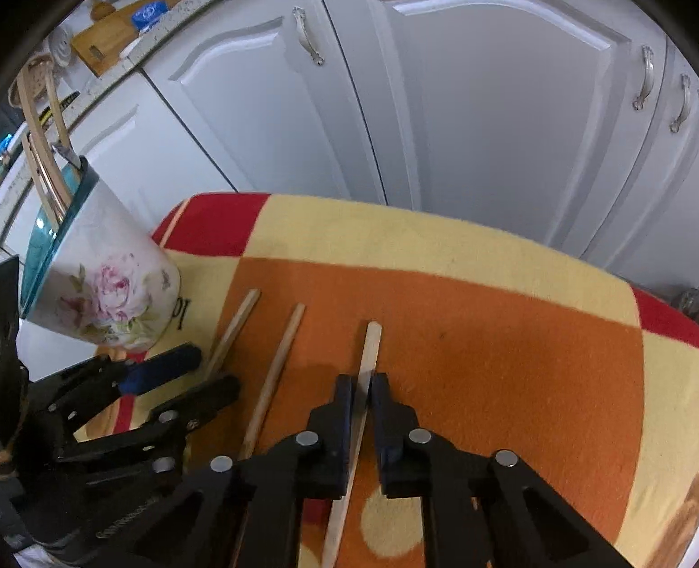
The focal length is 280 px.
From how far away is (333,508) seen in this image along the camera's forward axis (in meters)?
0.10

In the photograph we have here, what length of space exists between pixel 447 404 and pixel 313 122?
49.6cm

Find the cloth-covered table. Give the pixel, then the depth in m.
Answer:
(487, 246), 0.139 m

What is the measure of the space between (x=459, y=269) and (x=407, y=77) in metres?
0.33

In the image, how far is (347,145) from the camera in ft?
1.55

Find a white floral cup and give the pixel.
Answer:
(100, 282)

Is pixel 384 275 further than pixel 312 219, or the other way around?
pixel 312 219

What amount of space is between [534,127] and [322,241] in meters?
0.36

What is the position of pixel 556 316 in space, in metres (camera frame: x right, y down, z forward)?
(0.104, 0.013, 0.110)

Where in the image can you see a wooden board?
(110, 35)

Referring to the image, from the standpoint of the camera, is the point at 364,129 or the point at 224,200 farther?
the point at 364,129

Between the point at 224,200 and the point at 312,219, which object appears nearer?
the point at 312,219

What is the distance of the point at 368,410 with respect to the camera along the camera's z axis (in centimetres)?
11.6

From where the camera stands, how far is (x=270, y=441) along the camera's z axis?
121 millimetres

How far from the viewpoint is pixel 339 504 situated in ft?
0.31

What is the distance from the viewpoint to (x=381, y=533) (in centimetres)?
8.6

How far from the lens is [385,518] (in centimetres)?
8.9

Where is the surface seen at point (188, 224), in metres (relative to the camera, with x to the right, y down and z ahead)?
(-0.161, -0.064, 0.241)

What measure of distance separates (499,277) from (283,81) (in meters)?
0.46

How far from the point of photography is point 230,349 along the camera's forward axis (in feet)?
0.51
